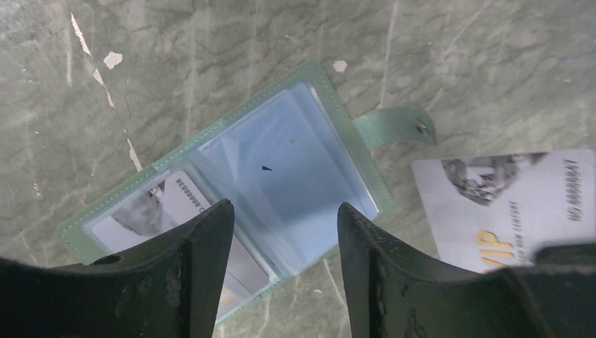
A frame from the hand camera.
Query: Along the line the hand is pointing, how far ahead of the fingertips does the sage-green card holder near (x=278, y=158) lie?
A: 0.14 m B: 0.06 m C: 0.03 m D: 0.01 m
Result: C: 0.03 m
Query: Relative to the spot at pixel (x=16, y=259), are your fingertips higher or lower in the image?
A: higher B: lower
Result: A: higher
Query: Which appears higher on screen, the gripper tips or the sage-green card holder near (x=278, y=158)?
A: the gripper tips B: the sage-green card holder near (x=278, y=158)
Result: B: the sage-green card holder near (x=278, y=158)
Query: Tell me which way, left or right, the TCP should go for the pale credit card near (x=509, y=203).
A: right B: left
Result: A: right
